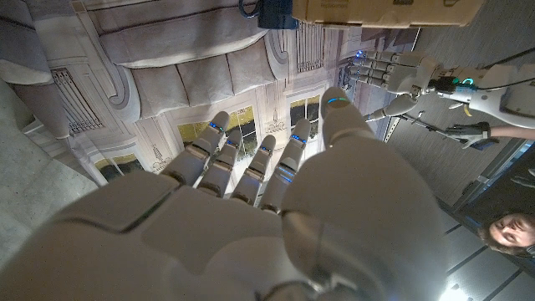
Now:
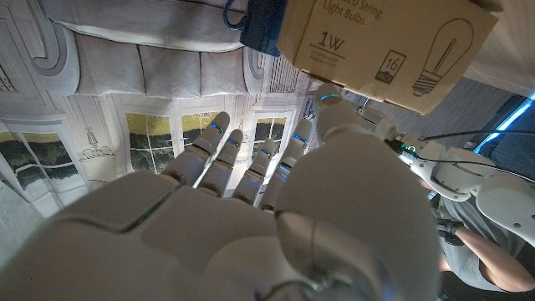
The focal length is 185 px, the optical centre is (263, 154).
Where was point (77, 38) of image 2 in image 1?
[133, 73]
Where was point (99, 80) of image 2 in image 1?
[153, 103]
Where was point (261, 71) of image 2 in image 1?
[285, 54]
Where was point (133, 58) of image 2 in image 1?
[174, 77]
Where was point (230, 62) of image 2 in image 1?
[254, 55]
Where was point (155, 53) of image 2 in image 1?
[191, 67]
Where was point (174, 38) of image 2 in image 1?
[203, 49]
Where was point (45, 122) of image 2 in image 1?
[125, 146]
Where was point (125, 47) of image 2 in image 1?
[167, 69]
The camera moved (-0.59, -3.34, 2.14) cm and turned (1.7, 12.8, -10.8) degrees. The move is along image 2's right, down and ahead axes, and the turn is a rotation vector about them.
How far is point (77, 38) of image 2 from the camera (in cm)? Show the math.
In image 1: (133, 73)
Lens distortion: small, but non-square pixels can throw off triangulation
Depth by eye ~ 50.8 cm
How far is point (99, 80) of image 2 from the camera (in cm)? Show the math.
In image 1: (153, 103)
Lens distortion: small, but non-square pixels can throw off triangulation
Depth by eye ~ 58.3 cm
